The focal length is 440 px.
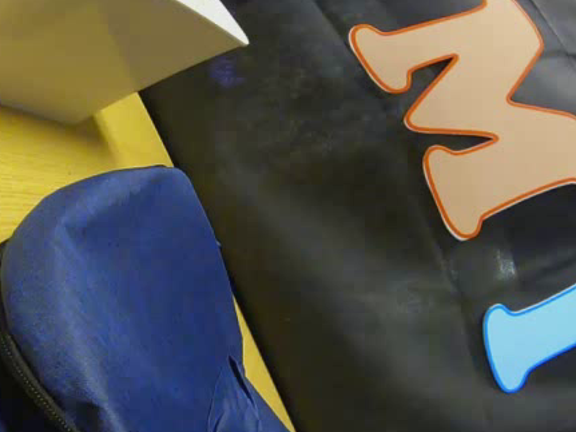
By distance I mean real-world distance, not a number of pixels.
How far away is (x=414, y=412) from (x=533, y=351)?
0.235 m

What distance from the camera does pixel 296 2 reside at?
0.601 m

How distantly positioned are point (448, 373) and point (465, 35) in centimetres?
58.8

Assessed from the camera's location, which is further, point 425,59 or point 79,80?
point 425,59

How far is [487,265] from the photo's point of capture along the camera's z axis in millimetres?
607

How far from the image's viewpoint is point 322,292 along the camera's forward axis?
63.1 centimetres

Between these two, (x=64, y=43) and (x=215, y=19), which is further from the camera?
(x=215, y=19)

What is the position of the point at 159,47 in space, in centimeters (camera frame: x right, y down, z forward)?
(-8.1, -13.8, 27.0)

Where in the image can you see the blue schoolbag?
[120, 361]

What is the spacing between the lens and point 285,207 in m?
0.634

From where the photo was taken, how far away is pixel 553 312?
0.593 m

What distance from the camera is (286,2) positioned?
0.604 metres

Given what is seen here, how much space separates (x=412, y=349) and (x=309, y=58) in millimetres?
521

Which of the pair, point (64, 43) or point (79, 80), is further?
point (79, 80)

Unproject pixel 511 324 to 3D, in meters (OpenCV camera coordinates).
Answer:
(0.368, 0.172, 0.603)

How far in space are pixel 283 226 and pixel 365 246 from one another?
12.5 centimetres

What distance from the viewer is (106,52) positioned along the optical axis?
244 mm

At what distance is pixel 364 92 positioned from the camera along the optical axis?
0.610 meters
